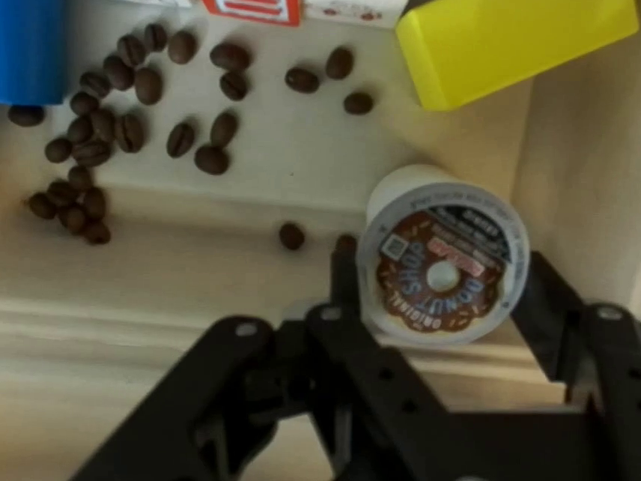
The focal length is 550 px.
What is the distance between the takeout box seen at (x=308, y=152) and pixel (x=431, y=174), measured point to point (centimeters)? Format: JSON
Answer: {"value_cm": 4.9}
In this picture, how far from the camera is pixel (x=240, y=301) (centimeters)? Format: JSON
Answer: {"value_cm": 18.0}
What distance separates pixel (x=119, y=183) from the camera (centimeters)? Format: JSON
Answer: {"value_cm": 19.6}
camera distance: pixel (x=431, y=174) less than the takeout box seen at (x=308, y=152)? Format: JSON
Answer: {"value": true}
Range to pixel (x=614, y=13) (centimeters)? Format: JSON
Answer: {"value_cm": 15.1}
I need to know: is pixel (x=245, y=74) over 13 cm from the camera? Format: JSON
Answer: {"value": true}
